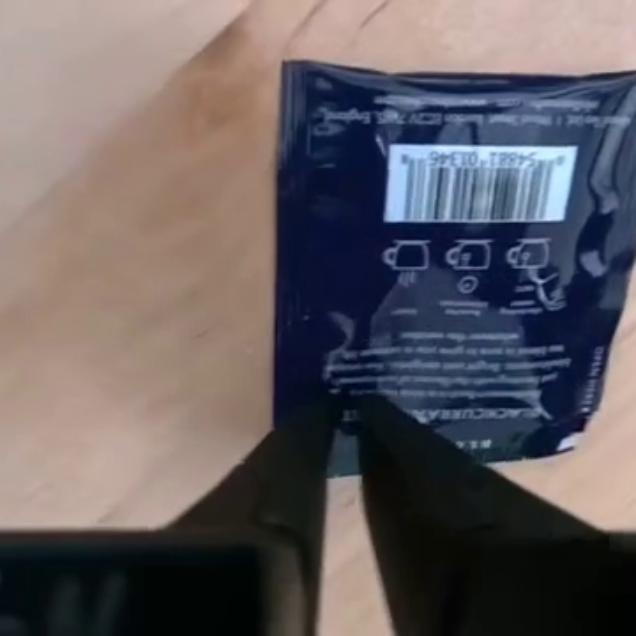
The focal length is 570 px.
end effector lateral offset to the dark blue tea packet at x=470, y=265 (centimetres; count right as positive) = +1.9
